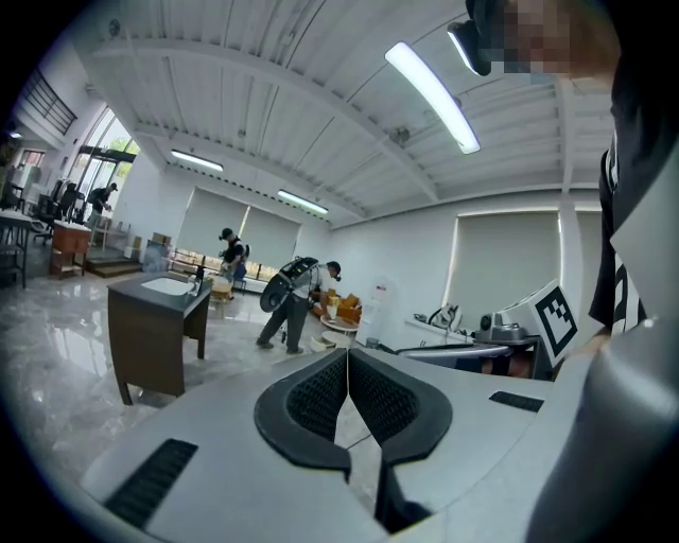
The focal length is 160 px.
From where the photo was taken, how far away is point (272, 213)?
479.6cm

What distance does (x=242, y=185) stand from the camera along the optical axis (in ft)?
12.52

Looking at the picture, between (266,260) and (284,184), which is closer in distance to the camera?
(284,184)

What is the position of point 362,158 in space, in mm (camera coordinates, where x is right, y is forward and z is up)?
(241, 2183, 1742)

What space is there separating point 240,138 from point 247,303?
3.40m

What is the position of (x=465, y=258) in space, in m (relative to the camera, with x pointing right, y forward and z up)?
(1.833, 2.160, 0.199)

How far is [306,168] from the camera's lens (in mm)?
2696

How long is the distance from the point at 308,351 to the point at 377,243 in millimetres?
2736

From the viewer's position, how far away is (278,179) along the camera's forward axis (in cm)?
333.8

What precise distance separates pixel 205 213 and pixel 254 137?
10.297 feet

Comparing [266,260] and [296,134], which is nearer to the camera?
[296,134]

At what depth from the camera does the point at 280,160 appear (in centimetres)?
255.7

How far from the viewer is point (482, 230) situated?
6.584 feet

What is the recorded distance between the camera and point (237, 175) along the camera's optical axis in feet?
10.86

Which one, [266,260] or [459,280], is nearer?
[459,280]

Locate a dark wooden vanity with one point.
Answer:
[159,329]

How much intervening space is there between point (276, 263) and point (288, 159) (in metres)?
3.38

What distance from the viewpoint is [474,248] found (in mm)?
2062
